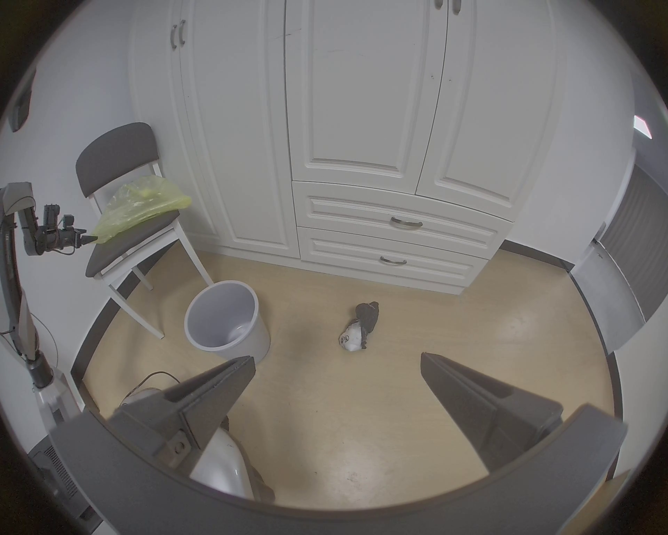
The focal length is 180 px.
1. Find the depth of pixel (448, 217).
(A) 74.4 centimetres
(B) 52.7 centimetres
B
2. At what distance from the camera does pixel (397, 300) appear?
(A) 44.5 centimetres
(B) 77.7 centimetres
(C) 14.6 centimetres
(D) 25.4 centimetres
B
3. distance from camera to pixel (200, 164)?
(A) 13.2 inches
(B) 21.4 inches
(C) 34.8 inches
B
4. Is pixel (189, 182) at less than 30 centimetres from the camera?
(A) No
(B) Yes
A
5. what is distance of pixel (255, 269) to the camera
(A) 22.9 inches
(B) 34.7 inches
B
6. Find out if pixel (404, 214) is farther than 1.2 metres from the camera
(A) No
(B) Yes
A
